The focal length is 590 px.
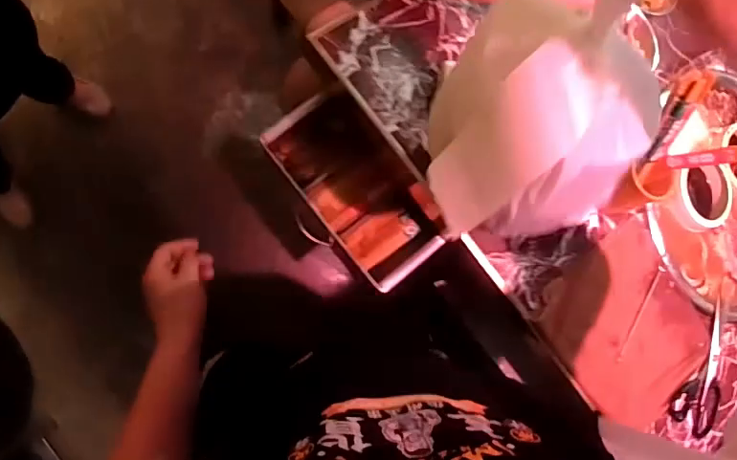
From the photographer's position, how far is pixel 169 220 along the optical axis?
1486 millimetres

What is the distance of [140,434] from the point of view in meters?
0.512

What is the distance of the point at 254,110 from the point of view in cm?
155.4

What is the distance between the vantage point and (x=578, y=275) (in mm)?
787

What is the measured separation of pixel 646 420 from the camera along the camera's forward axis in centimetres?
77.4

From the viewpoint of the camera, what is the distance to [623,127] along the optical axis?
0.355 m

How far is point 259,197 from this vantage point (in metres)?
1.537

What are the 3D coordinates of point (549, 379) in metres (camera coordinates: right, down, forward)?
(0.252, 0.216, 0.782)

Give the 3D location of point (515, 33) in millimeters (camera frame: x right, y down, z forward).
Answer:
(97, -128, 363)

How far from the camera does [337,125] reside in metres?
0.863

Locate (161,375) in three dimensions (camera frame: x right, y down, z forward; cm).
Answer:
(-20.3, 14.9, 54.7)

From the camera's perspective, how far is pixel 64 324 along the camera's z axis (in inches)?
56.53
